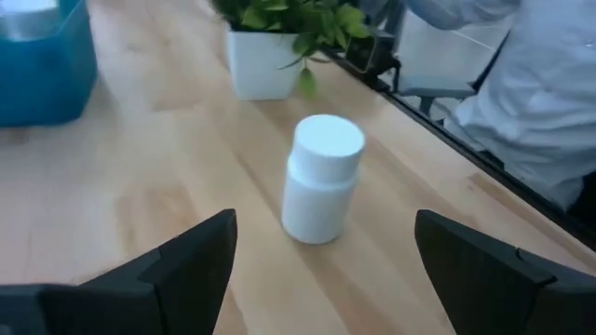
What's the grasp width for the bottle at pixel (x=330, y=140) in inches? Use a full sentence. To fit around the bottle at pixel (x=330, y=140), the fingers should spread 1.4 in.
Could you tell me how long the bottle at pixel (x=330, y=140) is in the real world in inches? Use a full sentence. In the real world, the longest dimension of the bottle at pixel (x=330, y=140) is about 3.1 in.
